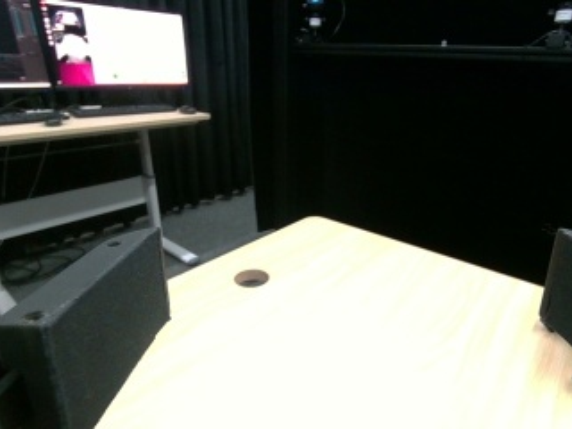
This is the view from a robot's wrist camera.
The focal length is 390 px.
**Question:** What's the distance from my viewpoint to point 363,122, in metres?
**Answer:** It's 1.62 m away.

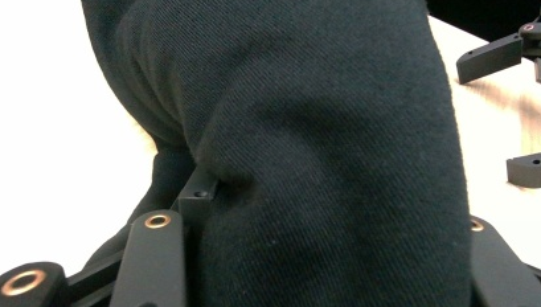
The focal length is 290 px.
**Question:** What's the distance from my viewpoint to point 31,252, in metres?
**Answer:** It's 0.10 m away.

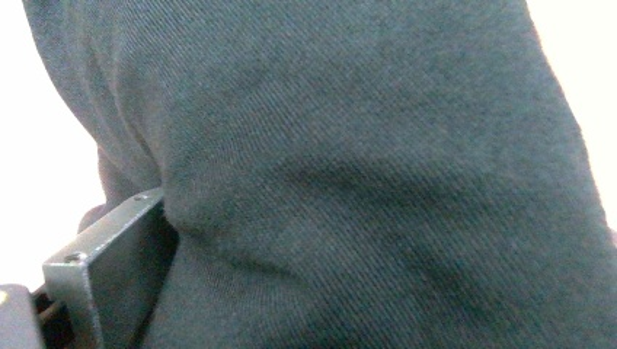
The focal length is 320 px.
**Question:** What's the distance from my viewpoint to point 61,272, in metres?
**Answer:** It's 0.06 m away.

